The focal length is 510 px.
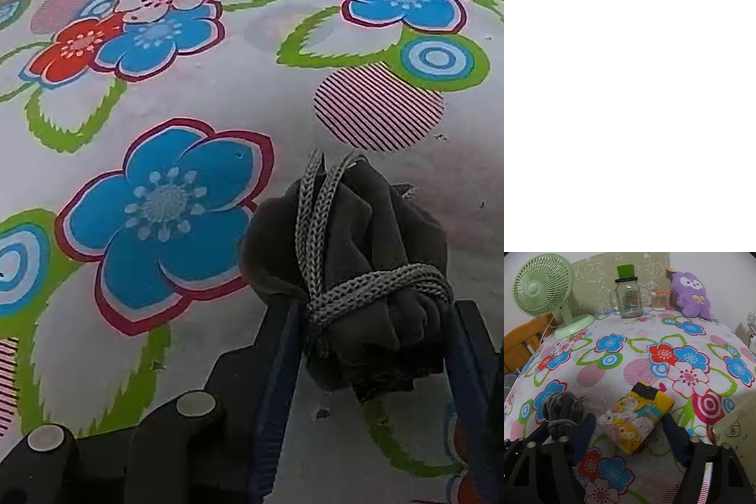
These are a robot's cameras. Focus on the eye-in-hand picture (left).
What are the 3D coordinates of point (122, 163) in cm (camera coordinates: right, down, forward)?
(-5.4, -3.5, 20.3)

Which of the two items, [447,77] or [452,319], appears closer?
[452,319]

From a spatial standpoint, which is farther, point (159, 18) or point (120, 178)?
point (159, 18)

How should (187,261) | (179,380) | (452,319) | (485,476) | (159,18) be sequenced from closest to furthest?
(485,476) → (452,319) → (179,380) → (187,261) → (159,18)

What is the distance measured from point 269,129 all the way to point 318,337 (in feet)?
0.354

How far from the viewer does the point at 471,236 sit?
0.507 ft

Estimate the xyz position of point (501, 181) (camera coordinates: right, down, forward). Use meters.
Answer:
(0.089, -0.024, 0.164)

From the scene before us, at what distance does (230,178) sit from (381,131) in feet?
0.201

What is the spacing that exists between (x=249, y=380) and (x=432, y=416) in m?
0.063

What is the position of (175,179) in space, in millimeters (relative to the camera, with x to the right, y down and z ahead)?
(-30, -27, 192)

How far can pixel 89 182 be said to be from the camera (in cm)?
20.0

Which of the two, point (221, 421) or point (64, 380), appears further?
point (64, 380)

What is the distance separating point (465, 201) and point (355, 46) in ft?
0.345

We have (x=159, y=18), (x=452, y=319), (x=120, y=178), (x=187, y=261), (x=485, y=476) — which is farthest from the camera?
(x=159, y=18)

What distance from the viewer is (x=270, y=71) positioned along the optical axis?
0.222m

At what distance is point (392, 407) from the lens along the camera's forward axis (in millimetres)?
130

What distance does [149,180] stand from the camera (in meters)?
0.194

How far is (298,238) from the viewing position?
11.8 centimetres

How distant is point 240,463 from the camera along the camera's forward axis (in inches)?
2.90

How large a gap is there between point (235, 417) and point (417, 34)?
212mm

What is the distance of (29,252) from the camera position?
184 mm

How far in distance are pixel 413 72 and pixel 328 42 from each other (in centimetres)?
4.7

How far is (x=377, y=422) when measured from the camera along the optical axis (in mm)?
129
